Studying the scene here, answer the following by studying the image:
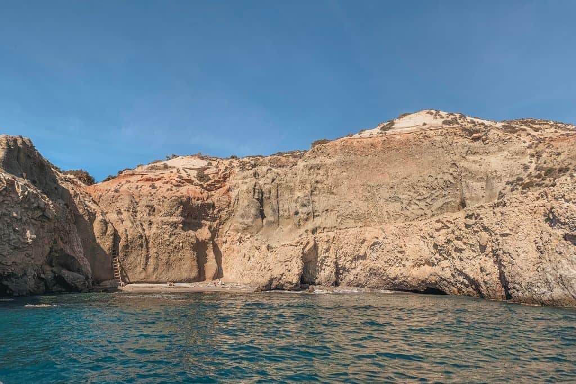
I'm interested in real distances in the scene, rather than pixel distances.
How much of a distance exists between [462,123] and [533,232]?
16.7m

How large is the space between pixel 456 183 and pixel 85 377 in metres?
24.8

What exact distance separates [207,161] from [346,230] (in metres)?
21.5

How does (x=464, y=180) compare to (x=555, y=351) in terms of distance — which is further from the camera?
(x=464, y=180)

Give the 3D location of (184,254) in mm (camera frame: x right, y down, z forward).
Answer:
(-8838, 5394, 32594)

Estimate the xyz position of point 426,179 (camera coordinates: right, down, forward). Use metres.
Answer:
(10.11, -0.94, 27.77)

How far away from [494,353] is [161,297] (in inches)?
742

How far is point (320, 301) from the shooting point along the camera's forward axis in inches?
848

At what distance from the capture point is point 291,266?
27656mm

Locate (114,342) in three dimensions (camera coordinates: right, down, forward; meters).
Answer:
(-5.44, 4.71, 11.93)

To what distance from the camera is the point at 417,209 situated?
2764 cm

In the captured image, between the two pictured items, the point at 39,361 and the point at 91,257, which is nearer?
the point at 39,361

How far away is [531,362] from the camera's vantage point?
968 cm

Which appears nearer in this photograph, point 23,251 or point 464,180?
point 23,251

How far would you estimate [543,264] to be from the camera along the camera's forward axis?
19062mm

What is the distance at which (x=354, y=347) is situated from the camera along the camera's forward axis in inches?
445

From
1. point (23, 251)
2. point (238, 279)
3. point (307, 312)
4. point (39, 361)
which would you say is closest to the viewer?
point (39, 361)

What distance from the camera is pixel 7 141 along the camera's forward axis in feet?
79.2

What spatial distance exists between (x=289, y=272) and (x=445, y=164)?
13710 millimetres

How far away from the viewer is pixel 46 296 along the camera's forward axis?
2306 cm

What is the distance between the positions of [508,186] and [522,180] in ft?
2.87

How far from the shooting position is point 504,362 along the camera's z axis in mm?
9633

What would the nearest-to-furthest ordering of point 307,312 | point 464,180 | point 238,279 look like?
point 307,312, point 464,180, point 238,279
